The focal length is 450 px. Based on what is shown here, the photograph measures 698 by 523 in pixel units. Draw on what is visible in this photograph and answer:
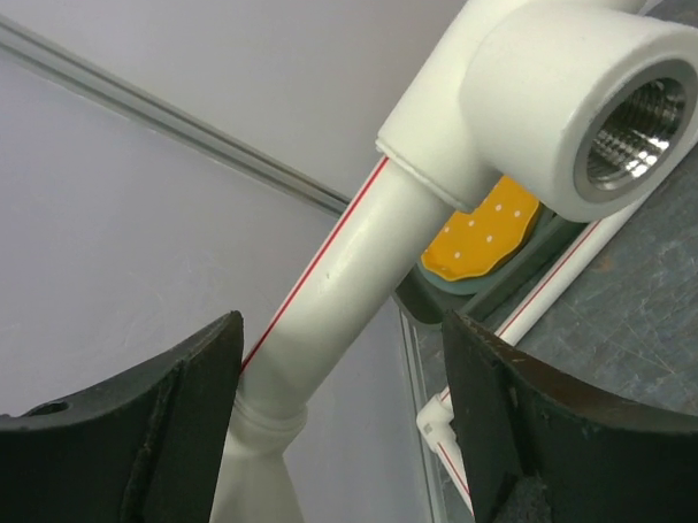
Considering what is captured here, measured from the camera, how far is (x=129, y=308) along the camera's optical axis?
0.46 metres

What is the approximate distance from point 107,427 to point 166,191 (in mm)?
551

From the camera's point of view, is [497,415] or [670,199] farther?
[670,199]

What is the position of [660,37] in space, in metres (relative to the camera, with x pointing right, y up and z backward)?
(0.050, 0.036, -0.071)

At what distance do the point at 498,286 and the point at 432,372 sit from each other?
0.16m

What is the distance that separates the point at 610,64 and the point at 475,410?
0.08 meters

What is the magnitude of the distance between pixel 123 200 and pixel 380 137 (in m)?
0.48

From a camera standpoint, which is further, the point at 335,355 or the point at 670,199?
the point at 670,199

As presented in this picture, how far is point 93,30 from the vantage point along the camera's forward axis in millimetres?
514

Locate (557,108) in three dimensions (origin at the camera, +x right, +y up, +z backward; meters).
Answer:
(0.035, 0.026, -0.076)

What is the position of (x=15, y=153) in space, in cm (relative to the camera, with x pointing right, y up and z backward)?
(-34.6, 11.2, -46.2)

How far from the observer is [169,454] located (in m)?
0.08

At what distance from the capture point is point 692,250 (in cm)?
40.0

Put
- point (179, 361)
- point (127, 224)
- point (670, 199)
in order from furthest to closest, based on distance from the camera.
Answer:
1. point (127, 224)
2. point (670, 199)
3. point (179, 361)

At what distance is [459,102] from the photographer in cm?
9.6

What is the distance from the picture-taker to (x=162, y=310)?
48.5cm

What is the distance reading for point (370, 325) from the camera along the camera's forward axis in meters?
0.69

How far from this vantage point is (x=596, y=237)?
45.2cm

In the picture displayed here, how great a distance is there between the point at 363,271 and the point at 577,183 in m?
0.06

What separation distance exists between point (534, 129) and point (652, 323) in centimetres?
41.3

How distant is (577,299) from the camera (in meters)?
0.47

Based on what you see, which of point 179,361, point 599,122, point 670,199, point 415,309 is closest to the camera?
point 599,122

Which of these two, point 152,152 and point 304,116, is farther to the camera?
point 304,116
